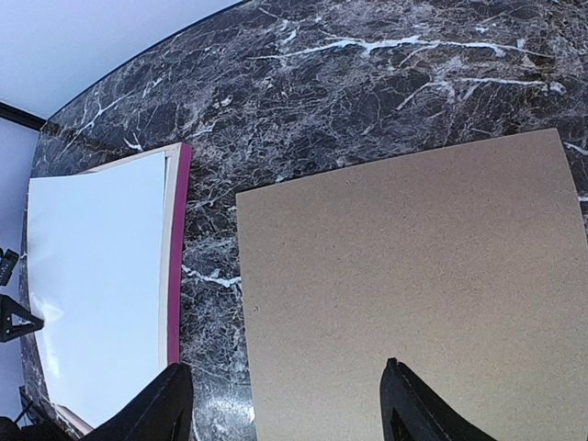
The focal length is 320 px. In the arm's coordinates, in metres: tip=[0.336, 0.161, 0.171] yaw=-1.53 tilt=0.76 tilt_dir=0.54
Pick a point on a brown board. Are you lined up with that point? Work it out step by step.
Brown board: at (439, 261)
Spot straight below the gripper: (370, 322)
Offset right in the image: about 0.056 m
Offset up in the image: about 0.046 m
Image right, in the arm's axes = (cos(yaw), sin(yaw)) = (cos(-1.53), sin(-1.53)) = (0.041, -0.999)
Image up, in the arm's axes = (-sin(yaw), cos(yaw)) = (0.999, 0.041)
Move = offset right * image right + offset up * image up = 0.056 * (0.041, -0.999) + 0.046 * (0.999, 0.041) = (0.048, -0.054) m
Target = tip + move = (0.336, 0.161) + (0.048, -0.054) = (0.384, 0.107) m
Distance to move = sqrt(0.048^2 + (-0.054)^2) = 0.072 m
Lined up (within 0.02 m)? 0.072 >= 0.02, so no
